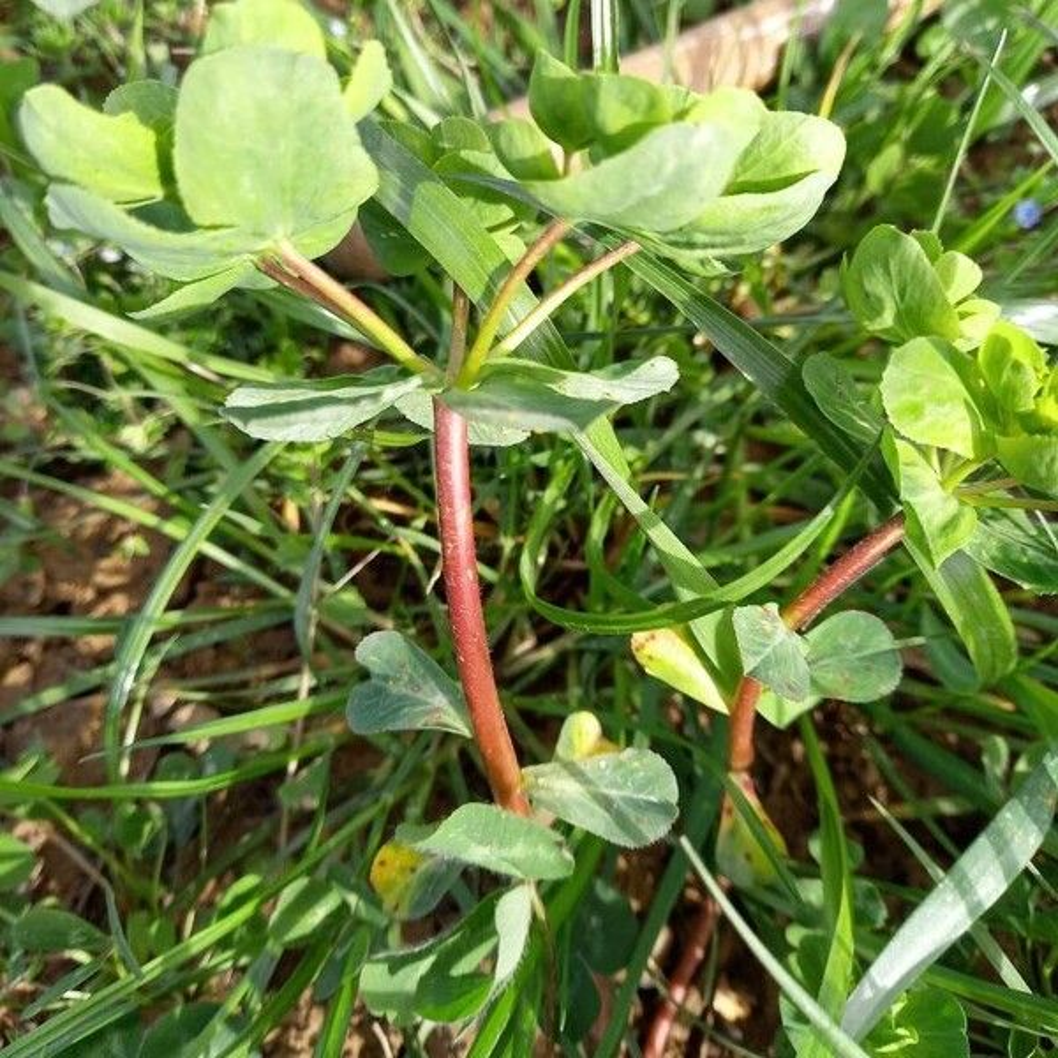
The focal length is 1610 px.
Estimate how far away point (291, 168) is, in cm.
17.1
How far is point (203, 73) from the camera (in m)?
0.160
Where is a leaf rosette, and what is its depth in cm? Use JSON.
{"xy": [670, 159], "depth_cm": 16.2}
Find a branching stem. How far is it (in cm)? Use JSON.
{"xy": [469, 589], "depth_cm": 21.1}
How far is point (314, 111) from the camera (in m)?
0.166
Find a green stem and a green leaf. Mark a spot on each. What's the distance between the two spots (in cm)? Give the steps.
Green stem: pixel (804, 618), depth ≈ 22.6 cm
Green leaf: pixel (558, 394), depth ≈ 18.5 cm
Gap across the image ≈ 4.5 cm
Depth gap = 22.6 - 18.5 = 4.1 cm
Straight-line distance = √(gap across the image² + depth gap²) = √(4.5² + 4.1²) = 6.1 cm
